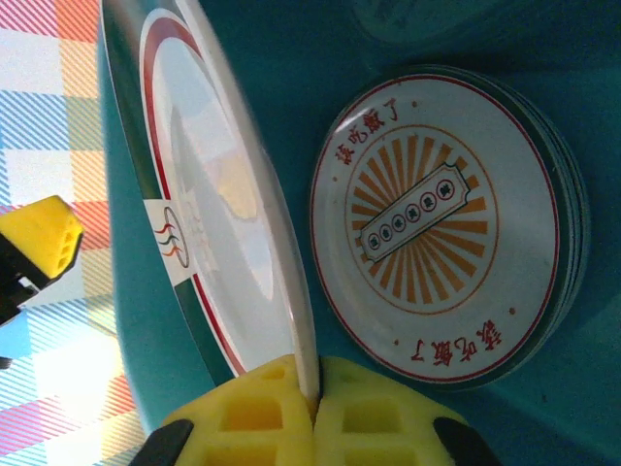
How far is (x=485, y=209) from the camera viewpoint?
0.627 feet

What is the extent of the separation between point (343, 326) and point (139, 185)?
6.48 inches

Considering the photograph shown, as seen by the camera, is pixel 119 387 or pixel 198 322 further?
pixel 119 387

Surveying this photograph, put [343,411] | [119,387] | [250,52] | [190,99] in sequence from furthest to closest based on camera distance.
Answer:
[119,387], [250,52], [190,99], [343,411]

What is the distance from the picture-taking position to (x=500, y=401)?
224mm

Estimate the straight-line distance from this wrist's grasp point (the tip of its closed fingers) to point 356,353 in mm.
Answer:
183

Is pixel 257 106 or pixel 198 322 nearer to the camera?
pixel 198 322

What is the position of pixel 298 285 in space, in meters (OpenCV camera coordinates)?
(-0.001, 0.010, 0.071)

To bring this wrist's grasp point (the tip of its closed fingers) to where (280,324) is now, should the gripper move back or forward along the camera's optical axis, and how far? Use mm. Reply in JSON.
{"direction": "forward", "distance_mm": 53}

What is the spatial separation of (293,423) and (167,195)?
163 millimetres

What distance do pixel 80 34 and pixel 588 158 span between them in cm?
72.9

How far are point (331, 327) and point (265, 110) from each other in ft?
0.532

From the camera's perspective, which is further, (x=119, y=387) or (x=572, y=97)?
(x=119, y=387)

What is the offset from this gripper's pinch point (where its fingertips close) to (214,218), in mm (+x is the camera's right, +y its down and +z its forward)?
(-42, -42, 78)

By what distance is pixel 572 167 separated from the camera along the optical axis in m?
0.169

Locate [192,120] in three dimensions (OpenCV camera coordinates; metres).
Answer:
(-0.045, -0.045, 0.150)

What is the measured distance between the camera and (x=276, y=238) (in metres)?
0.069

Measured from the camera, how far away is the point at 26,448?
67.9cm

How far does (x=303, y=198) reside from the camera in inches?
11.69

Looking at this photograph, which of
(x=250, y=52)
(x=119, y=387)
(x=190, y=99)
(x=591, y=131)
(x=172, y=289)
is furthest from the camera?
(x=119, y=387)

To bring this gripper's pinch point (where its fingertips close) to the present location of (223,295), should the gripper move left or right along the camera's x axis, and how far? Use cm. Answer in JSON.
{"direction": "left", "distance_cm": 4.1}

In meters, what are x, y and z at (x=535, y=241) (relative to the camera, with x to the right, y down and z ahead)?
(0.105, 0.003, 0.174)

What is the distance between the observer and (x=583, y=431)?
193 millimetres

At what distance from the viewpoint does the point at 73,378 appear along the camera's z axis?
2.311ft

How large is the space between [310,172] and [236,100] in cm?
22.4

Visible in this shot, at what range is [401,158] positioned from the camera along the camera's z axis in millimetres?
231
